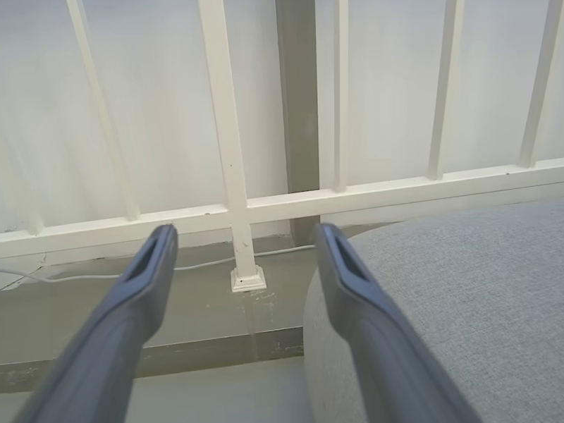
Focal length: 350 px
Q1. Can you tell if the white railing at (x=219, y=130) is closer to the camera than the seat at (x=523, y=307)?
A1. No.

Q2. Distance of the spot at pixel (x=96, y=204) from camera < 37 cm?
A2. No.

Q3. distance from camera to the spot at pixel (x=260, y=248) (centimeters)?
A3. 87.8

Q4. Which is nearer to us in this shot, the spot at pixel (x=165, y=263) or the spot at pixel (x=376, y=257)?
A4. spot at pixel (x=165, y=263)

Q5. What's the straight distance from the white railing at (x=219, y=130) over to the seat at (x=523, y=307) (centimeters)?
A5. 47.5

